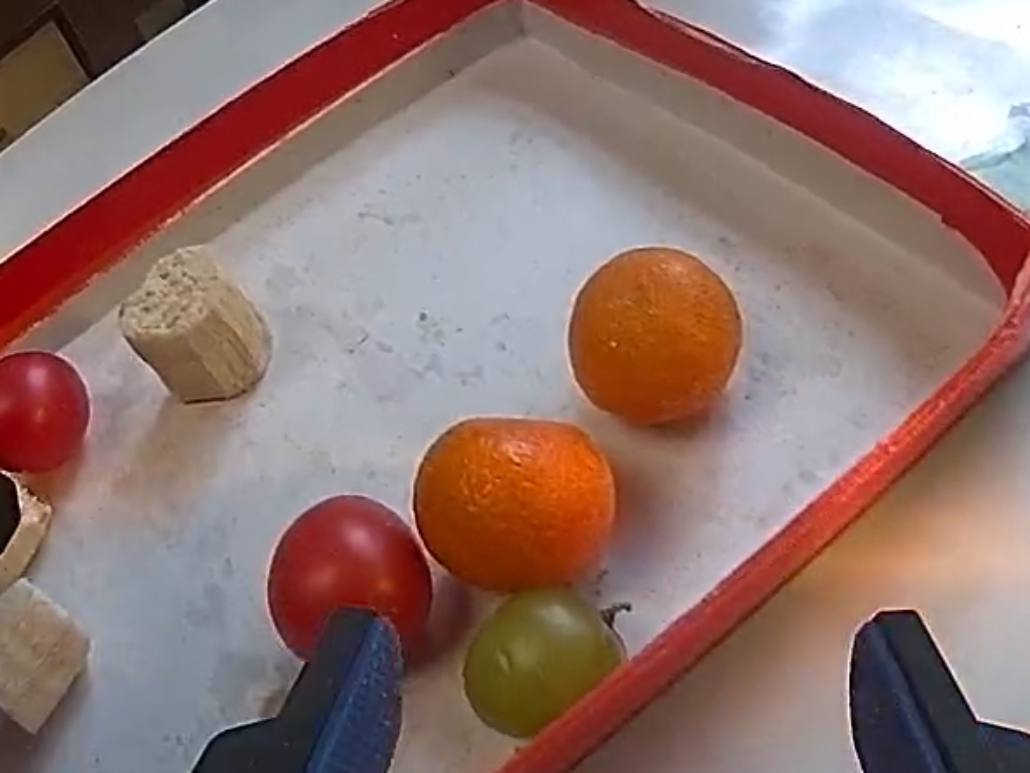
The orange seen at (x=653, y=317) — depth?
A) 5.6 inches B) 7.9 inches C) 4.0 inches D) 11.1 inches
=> B
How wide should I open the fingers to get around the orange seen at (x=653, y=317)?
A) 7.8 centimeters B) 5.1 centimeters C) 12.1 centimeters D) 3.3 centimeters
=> D
